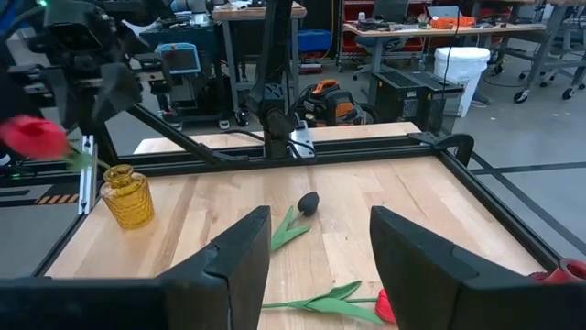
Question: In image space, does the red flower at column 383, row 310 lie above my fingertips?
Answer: No

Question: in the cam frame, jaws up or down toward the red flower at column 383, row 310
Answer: Down

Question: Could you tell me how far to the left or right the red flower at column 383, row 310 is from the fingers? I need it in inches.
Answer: Right: 3.8 in

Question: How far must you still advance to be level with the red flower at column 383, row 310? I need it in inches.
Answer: About 6.9 in

